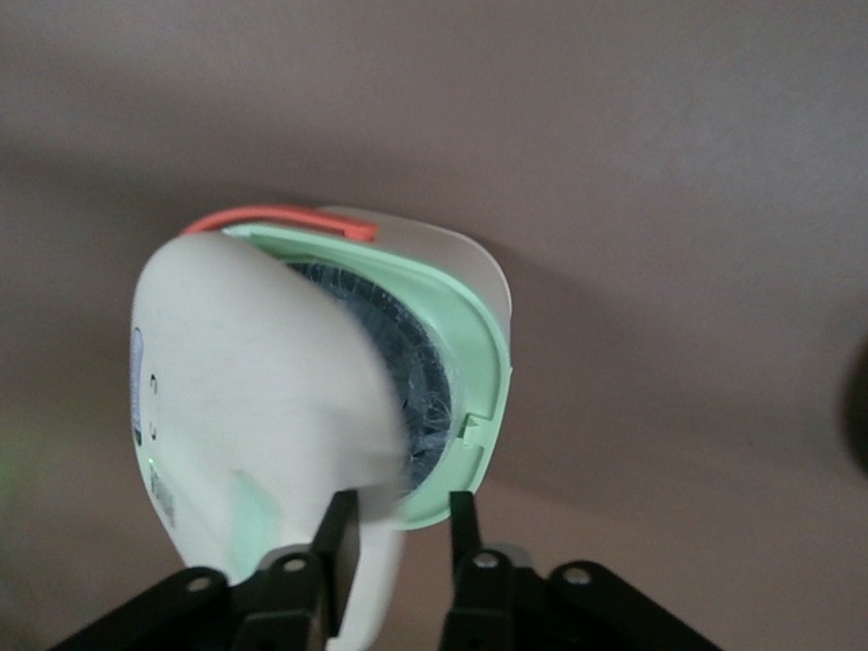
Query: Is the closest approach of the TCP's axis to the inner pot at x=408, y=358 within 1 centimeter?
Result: No.
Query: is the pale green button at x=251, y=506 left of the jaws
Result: Yes.
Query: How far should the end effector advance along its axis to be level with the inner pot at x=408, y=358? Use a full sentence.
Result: The approach-axis offset between the TCP and the inner pot at x=408, y=358 is 3.6 inches.
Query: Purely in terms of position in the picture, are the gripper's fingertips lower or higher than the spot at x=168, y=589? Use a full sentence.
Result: In the picture, the gripper's fingertips appear higher than the spot at x=168, y=589.
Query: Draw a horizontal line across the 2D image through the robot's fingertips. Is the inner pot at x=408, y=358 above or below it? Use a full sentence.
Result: The inner pot at x=408, y=358 appears above the robot's fingertips in the 2D image.
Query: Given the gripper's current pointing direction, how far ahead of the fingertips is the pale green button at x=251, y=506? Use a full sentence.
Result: The gripper's remaining advance to be level with the pale green button at x=251, y=506 is 0.9 inches.
